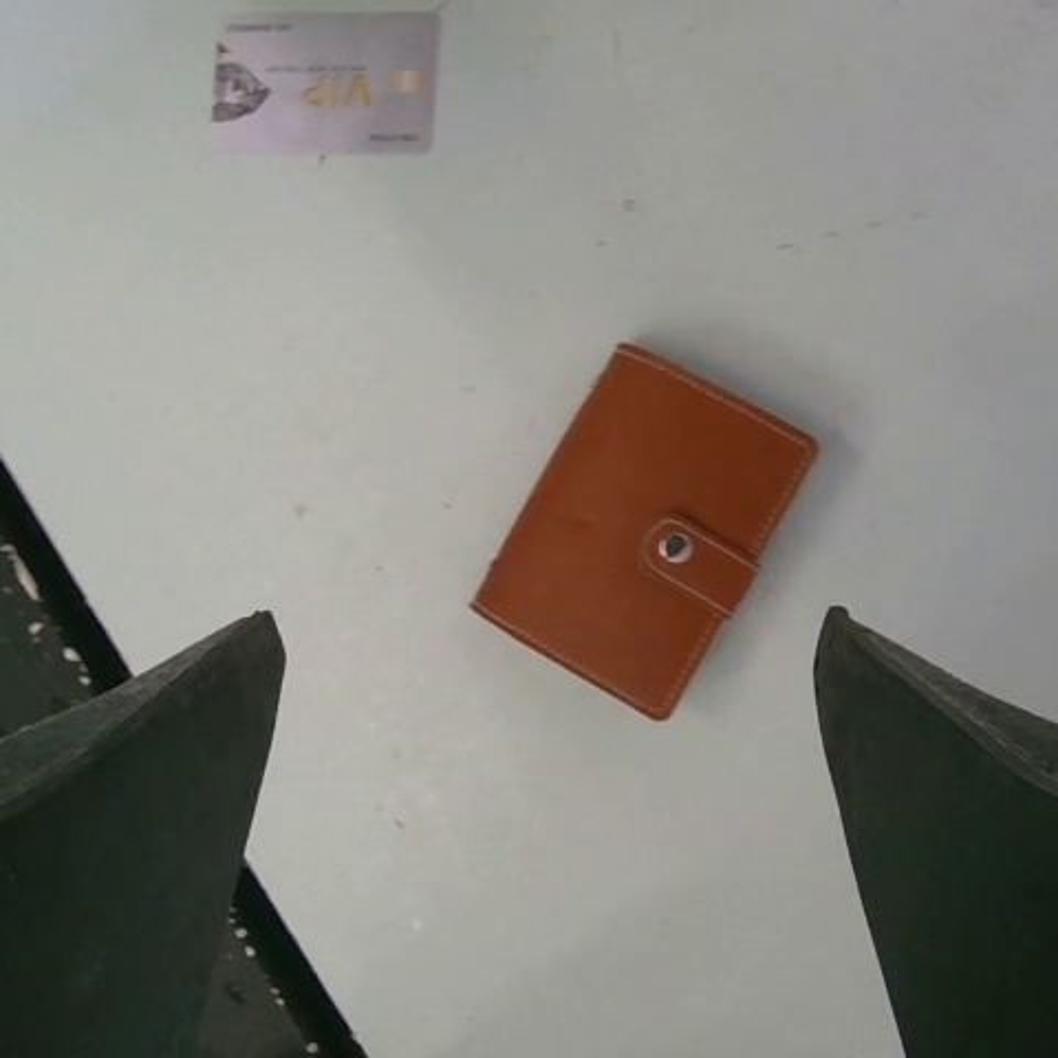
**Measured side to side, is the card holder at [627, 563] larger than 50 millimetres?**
yes

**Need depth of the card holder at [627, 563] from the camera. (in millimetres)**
approximately 308 millimetres

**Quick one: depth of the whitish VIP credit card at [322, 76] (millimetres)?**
approximately 354 millimetres

